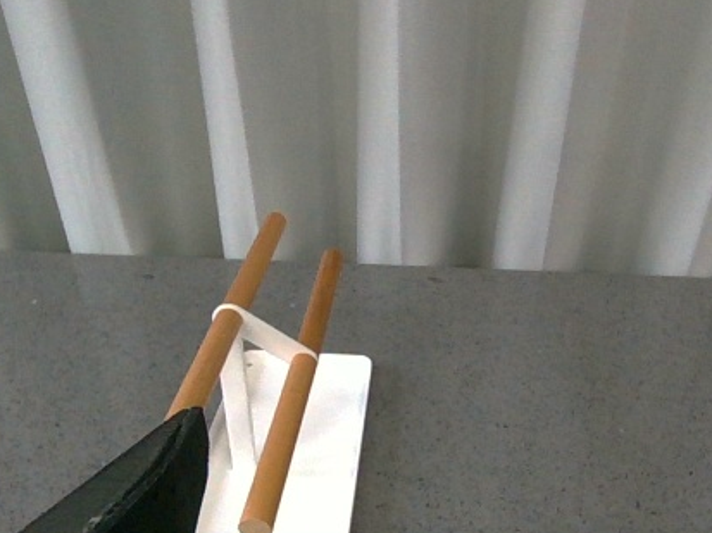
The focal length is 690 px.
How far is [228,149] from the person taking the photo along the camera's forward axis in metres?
0.66

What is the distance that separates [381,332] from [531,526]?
236 millimetres

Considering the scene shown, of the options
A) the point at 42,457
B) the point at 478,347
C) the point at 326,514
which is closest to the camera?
the point at 326,514

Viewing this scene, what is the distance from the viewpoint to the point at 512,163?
649 mm

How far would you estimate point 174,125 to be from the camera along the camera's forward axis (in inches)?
27.15

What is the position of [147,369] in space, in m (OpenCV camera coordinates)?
(-0.167, 0.084, 0.568)

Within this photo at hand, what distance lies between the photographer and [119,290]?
0.68 metres

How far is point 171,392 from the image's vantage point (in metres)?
0.54

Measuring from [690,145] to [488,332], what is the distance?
0.852 feet

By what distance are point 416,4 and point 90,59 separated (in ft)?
0.95

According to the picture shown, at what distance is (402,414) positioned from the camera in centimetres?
51.4

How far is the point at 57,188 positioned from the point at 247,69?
9.39 inches

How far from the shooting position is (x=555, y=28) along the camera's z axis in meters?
0.57

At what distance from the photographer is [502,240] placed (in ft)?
2.28

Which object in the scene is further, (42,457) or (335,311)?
(335,311)

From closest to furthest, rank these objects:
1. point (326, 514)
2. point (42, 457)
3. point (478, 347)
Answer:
point (326, 514)
point (42, 457)
point (478, 347)

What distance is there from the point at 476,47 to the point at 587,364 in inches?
11.56

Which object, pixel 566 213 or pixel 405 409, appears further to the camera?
pixel 566 213

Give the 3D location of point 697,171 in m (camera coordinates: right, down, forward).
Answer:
(0.323, -0.090, 0.626)

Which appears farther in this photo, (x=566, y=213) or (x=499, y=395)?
(x=566, y=213)

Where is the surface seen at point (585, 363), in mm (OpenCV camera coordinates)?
(193, 81, 562)

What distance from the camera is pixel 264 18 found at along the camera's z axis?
1.976 feet

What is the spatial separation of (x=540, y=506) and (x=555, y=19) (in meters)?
0.39
